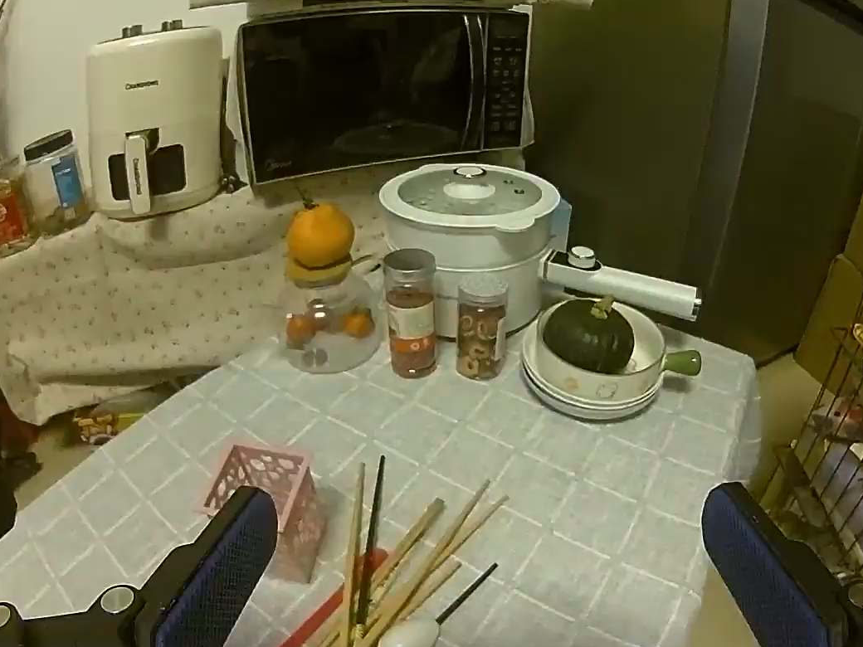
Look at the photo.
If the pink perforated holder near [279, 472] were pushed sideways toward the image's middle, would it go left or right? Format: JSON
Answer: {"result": "right"}
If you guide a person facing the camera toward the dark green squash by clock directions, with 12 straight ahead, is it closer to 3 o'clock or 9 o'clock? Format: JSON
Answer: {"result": "9 o'clock"}
